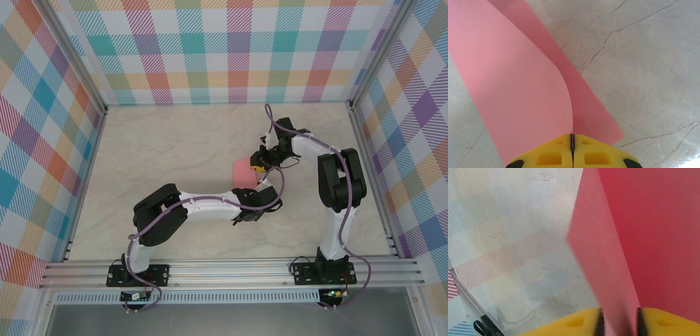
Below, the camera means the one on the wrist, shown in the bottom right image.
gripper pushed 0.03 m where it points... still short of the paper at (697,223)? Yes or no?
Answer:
yes
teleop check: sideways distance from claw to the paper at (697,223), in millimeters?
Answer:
35 mm to the right, roughly.
